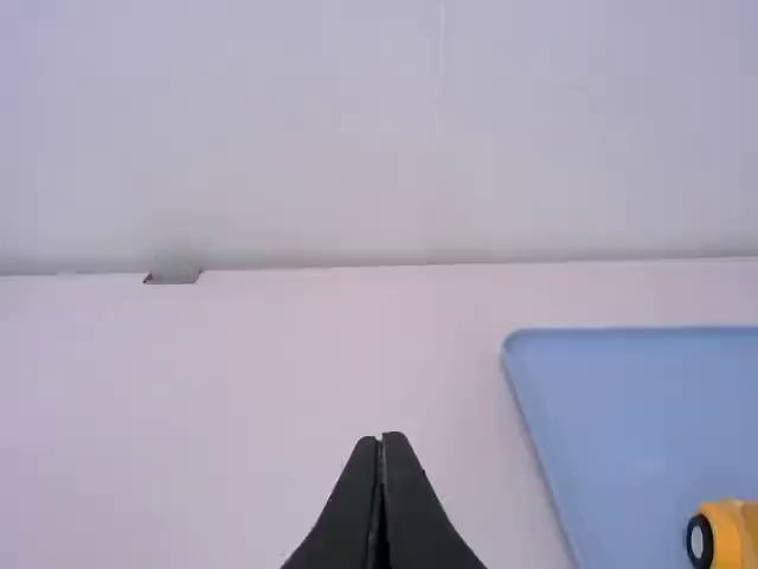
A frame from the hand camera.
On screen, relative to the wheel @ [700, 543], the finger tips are higher.
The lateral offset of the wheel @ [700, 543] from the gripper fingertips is 18.2 cm right.
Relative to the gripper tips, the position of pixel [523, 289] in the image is higher.
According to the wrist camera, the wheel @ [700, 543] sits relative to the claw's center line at 17.3 cm down.
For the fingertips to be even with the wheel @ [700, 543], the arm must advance 10.5 cm.
